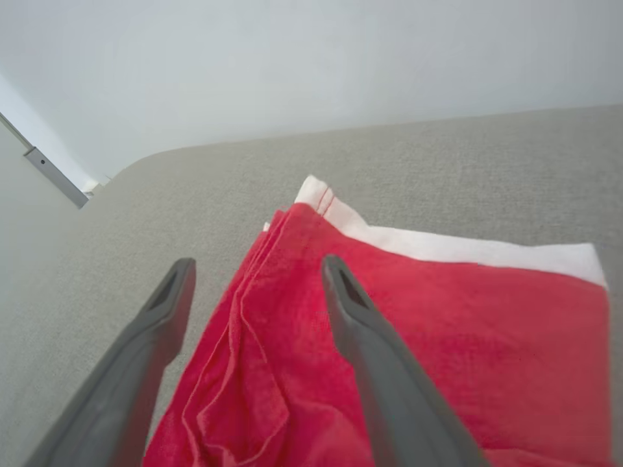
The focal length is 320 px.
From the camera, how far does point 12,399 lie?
249 mm

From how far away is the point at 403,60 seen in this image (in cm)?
45.9

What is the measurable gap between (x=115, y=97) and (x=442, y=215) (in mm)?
751

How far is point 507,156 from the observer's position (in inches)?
10.64

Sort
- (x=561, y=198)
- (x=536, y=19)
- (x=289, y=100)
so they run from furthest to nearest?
(x=289, y=100), (x=536, y=19), (x=561, y=198)

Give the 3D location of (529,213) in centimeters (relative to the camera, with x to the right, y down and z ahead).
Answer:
(13.9, -1.3, 22.1)

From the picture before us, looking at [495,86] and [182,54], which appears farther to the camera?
[182,54]

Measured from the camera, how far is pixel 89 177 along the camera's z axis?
95.7cm

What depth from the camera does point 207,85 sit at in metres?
0.585

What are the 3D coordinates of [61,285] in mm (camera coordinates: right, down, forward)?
(-305, 62, 348)

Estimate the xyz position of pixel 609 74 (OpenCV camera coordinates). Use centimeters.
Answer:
(33.5, -17.9, 39.5)

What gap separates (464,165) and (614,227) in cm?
10.8

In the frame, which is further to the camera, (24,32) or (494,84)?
(24,32)

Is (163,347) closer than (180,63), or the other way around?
(163,347)

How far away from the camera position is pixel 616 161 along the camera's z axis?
0.234 metres

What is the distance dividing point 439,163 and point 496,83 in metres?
0.238

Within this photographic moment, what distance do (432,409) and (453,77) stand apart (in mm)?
485

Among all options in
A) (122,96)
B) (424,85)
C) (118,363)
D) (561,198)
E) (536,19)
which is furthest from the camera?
(122,96)

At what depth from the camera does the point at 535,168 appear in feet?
0.825

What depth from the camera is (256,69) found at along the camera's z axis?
0.535m

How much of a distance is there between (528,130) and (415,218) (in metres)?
0.139

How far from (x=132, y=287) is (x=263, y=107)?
1.347 feet

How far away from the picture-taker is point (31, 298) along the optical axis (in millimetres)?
357
